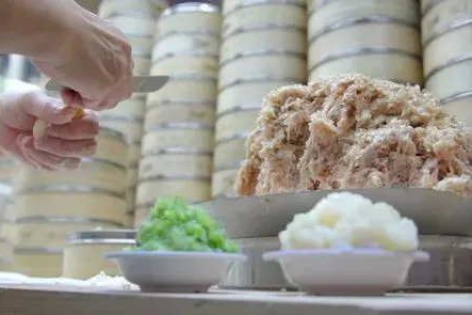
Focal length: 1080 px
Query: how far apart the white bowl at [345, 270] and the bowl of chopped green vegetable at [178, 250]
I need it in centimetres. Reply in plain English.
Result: They're about 21 cm apart.
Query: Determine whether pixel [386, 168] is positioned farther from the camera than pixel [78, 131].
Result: no
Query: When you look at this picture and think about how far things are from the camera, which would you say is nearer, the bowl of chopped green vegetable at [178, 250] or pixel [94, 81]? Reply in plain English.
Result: The bowl of chopped green vegetable at [178, 250] is nearer.
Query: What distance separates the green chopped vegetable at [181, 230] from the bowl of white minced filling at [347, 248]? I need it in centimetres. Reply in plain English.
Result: About 22 cm apart.
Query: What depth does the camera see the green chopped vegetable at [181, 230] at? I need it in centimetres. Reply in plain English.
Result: Roughly 125 cm from the viewpoint.
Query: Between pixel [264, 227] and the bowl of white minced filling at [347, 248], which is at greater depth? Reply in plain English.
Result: It would be pixel [264, 227].
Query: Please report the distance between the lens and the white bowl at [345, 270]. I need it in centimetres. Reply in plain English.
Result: The white bowl at [345, 270] sits about 111 cm away.
